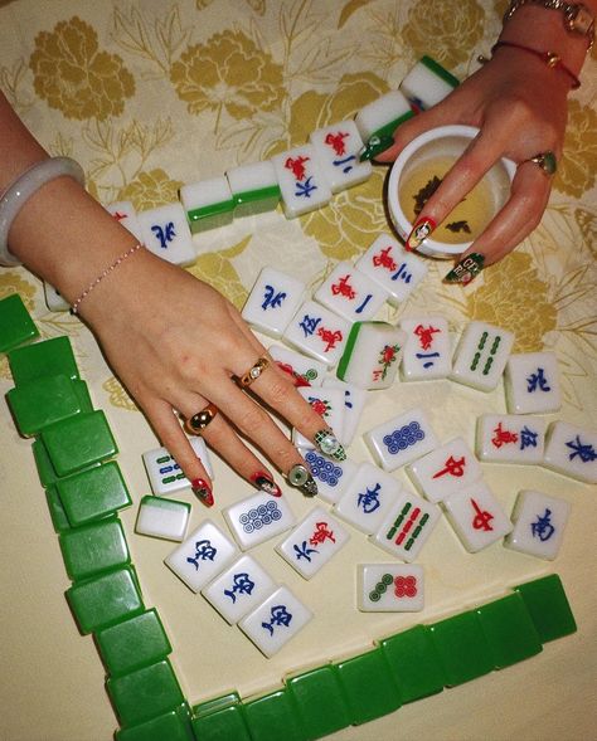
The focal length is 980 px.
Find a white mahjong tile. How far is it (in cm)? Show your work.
Pixel: (350, 293)
Opposite edges: (323, 282), (382, 305)
Apparent size = √((382 - 323)² + (305 - 282)²) = 63 px
Real size ≈ 3.8 cm
Depth = focal length · real size / apparent size = 980 · 3.8 / 63 = 59.1 cm
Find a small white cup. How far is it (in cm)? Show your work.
Pixel: (442, 149)
Opposite edges: (404, 240), (475, 127)
Apparent size = √((475 - 404)² + (240 - 127)²) = 133 px
Real size ≈ 7.8 cm
Depth = focal length · real size / apparent size = 980 · 7.8 / 133 = 57.5 cm
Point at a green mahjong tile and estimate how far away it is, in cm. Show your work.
Pixel: (145, 693)
Opposite edges: (112, 703), (176, 681)
Apparent size = √((176 - 112)² + (703 - 681)²) = 68 px
Real size ≈ 3.8 cm
Depth = focal length · real size / apparent size = 980 · 3.8 / 68 = 54.8 cm
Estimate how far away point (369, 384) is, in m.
0.58
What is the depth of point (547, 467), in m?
0.60
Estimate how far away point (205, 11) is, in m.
0.62
